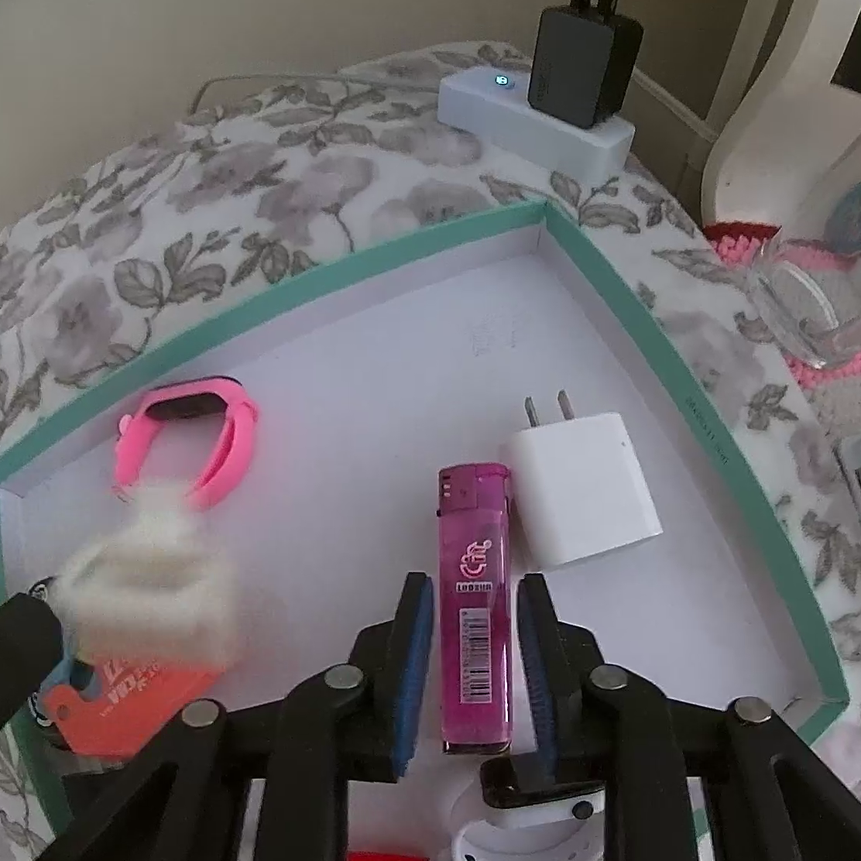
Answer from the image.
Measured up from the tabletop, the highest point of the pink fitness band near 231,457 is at 2.1 cm.
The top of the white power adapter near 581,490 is 3.0 cm above the tabletop.
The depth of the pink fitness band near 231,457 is 15.2 cm.
